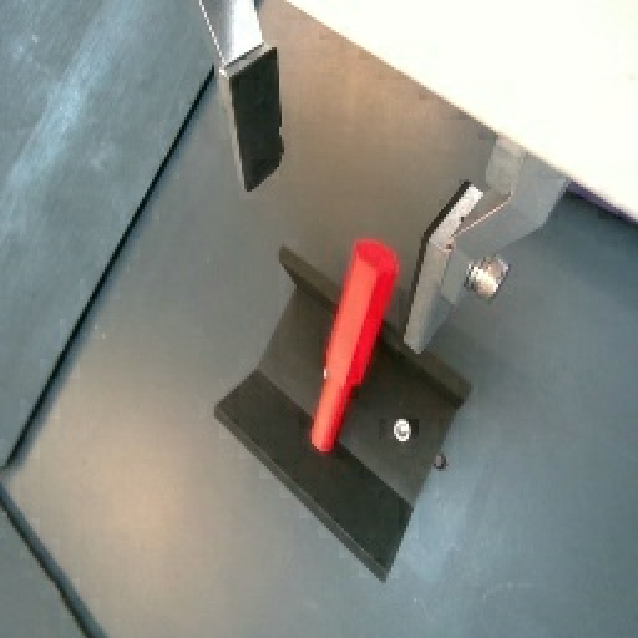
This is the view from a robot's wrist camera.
The width of the red peg at (372, 270) is 2.1 centimeters.
The depth of the red peg at (372, 270) is 17.4 centimeters.
